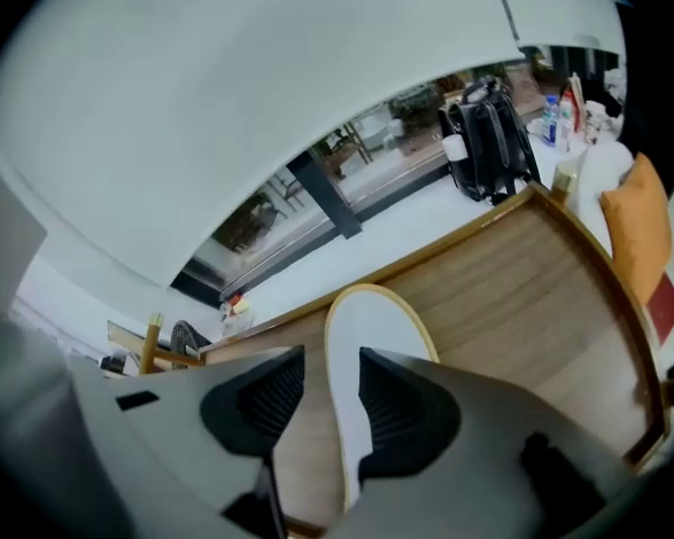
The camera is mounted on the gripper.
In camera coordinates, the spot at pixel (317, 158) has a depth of 457 millimetres.
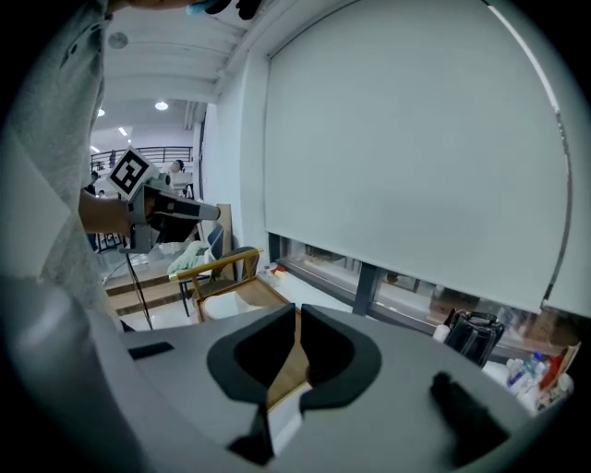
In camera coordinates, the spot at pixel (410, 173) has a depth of 419 millimetres.
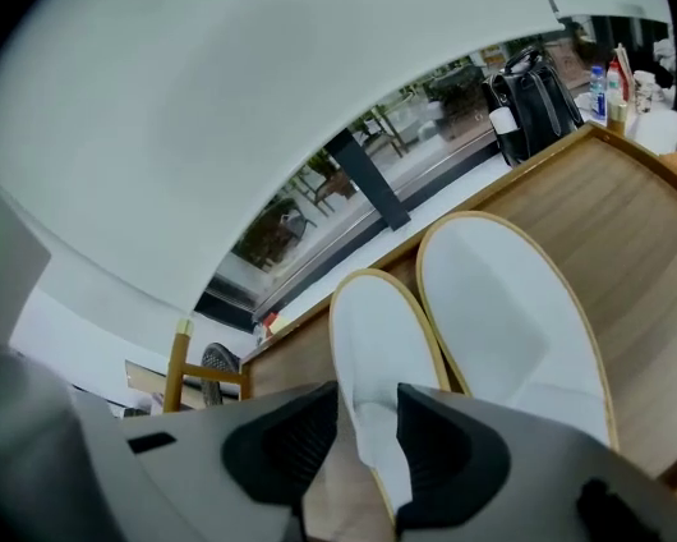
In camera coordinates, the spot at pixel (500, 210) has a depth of 151 millimetres.
